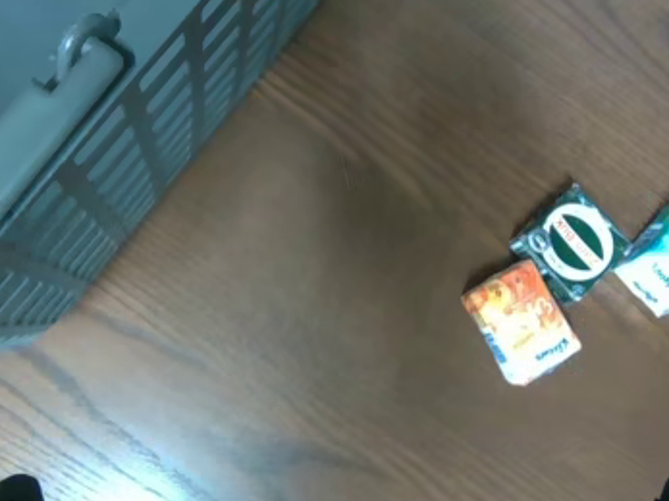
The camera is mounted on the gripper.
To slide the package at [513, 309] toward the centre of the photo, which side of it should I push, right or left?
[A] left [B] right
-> B
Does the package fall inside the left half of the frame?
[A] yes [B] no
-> B
